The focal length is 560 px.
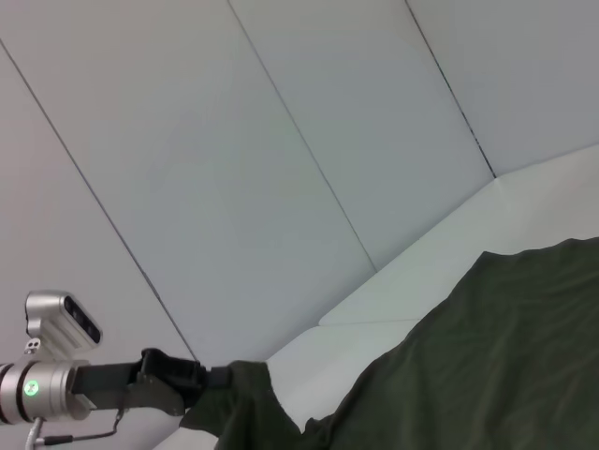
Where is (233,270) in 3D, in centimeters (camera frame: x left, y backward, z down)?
(12.5, -99.1, 7.4)

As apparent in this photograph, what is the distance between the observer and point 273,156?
3.504 feet

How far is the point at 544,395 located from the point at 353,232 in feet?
2.295

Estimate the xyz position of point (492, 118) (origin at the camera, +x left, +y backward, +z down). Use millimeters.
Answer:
(-408, -1242, -238)

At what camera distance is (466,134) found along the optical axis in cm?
129.2

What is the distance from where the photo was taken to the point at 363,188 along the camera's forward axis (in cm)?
115.2

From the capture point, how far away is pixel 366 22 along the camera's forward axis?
1210mm

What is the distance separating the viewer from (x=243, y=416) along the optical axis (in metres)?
0.504

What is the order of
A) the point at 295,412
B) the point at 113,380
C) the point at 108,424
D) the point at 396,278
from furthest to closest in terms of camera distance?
the point at 396,278 → the point at 108,424 → the point at 295,412 → the point at 113,380

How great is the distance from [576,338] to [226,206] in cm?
64.7

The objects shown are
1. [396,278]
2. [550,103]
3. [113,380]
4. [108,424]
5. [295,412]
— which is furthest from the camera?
[550,103]

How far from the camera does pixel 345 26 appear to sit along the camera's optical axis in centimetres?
118.5

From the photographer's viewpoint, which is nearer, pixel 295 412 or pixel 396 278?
pixel 295 412

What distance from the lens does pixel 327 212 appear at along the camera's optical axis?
1104 millimetres

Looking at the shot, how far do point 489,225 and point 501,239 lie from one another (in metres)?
0.106

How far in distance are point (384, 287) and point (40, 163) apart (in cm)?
58.7

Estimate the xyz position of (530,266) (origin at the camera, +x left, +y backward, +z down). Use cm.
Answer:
(-27.4, -69.6, 4.7)

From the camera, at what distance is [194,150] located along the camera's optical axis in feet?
3.256

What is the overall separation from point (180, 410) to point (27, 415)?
12.9cm

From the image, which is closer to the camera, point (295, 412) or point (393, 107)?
point (295, 412)

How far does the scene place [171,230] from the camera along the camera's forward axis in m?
0.951

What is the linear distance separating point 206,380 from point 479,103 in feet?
3.153

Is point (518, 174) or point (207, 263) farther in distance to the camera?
point (518, 174)
